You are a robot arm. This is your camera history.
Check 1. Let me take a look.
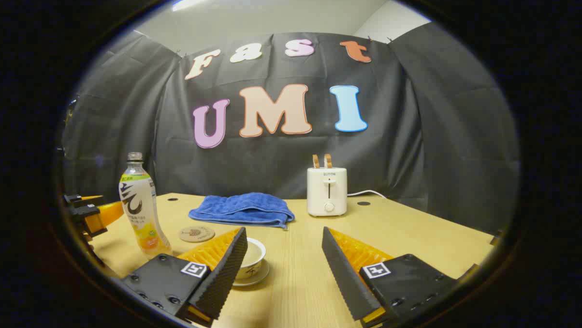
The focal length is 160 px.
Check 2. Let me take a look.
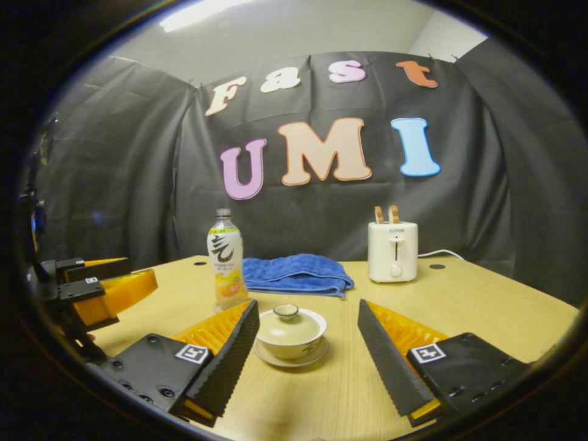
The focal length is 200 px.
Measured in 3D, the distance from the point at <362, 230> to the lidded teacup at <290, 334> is 66.0 cm.
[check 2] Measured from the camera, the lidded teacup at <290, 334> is 18.6 cm away.
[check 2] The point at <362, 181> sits 76.7 cm from the camera.
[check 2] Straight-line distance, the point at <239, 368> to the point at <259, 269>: 51.0 cm.
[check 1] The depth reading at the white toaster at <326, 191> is 47.2 cm.
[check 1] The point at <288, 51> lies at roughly 81.0 cm from the camera.
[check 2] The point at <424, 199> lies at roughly 65.6 cm from the camera.
